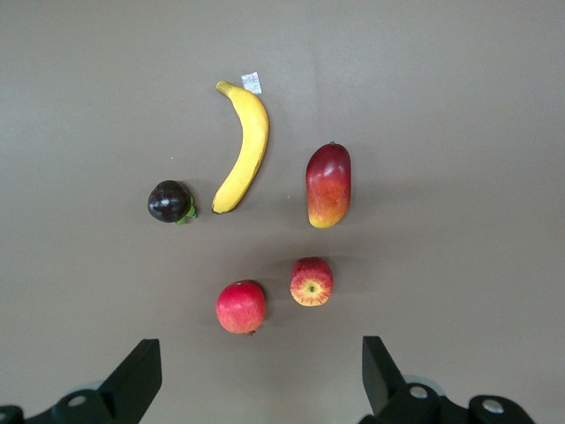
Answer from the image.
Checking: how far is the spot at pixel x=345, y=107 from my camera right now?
Roughly 48.7 cm from the viewpoint.
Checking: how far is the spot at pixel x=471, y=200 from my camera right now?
Roughly 50.5 cm from the viewpoint.
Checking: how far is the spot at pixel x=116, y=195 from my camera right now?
Roughly 54.5 cm from the viewpoint.
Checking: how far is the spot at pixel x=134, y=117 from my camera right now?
Roughly 51.2 cm from the viewpoint.
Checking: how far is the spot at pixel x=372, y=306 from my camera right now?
Roughly 56.1 cm from the viewpoint.
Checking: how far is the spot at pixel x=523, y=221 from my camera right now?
Roughly 50.8 cm from the viewpoint.
